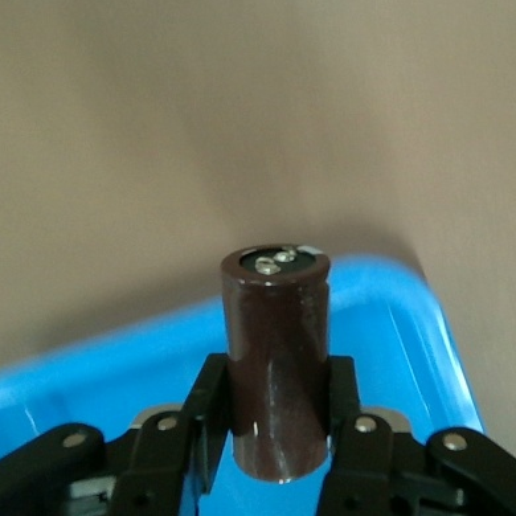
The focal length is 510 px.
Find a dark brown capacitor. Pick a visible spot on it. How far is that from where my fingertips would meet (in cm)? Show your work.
Where the fingertips would meet: pixel (278, 403), depth ≈ 16.4 cm
Dark brown capacitor: pixel (273, 283), depth ≈ 13.0 cm
Ahead = object depth - fingertip depth = 13.0 - 16.4 = -3.4 cm
Right of the fingertips ≈ 0.1 cm
Down from the fingertips ≈ -4.3 cm
Distance = √(ahead² + right² + down²) = √((-3.4)² + 0.1² + (-4.3)²) = 5.5 cm
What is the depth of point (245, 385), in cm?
14.0
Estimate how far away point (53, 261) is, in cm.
27.9
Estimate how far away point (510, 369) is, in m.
0.252
